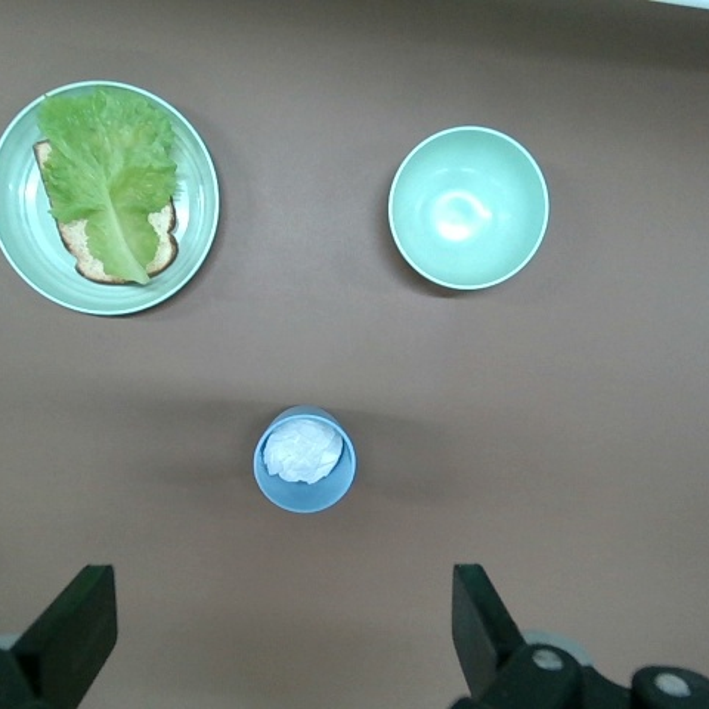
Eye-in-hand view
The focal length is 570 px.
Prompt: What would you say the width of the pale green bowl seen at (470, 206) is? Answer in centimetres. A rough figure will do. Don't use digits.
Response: Thirteen centimetres

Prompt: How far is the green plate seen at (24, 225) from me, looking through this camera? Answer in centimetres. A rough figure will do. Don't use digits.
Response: Fifty-one centimetres

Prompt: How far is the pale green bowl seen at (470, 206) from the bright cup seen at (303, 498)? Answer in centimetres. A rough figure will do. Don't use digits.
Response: Thirty centimetres

